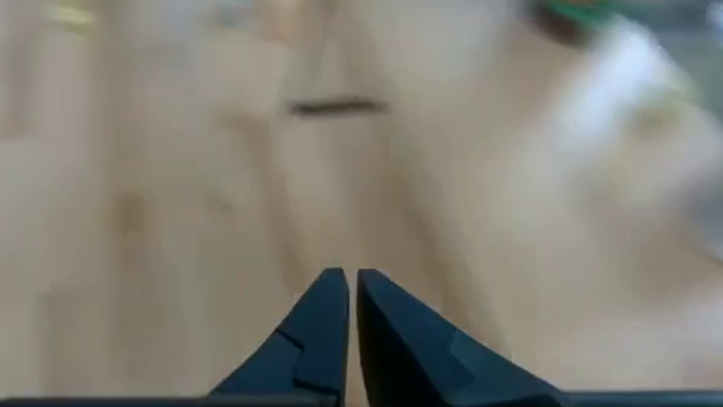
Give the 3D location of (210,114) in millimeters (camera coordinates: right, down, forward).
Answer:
(-125, -73, 399)

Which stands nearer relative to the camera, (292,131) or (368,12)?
(368,12)

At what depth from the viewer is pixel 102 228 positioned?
330mm

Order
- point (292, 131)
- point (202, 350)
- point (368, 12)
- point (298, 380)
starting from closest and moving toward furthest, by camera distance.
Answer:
1. point (298, 380)
2. point (368, 12)
3. point (202, 350)
4. point (292, 131)

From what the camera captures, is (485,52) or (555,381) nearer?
(555,381)

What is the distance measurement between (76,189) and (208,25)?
0.20 metres

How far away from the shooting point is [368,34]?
0.27m

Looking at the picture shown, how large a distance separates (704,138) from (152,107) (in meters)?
0.38

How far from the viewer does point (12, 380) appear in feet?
0.89

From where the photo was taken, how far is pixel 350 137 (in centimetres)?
42.1

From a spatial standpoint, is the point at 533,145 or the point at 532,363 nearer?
the point at 532,363

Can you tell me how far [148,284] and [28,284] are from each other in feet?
0.25

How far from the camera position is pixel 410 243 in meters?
0.38

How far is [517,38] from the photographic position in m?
0.30

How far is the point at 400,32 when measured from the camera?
280 mm

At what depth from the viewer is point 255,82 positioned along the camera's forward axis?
1.400 ft

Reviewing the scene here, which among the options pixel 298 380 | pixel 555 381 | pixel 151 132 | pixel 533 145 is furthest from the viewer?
pixel 151 132

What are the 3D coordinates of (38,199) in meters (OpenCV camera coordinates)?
(-0.229, -0.003, 0.328)

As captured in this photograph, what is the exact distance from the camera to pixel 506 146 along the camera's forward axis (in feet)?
0.84

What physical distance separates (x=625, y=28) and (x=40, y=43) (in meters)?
0.44

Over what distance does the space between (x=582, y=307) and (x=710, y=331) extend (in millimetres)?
60

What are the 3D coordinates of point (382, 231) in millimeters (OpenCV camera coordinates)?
(15, 22, 383)

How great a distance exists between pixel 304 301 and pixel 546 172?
197 millimetres
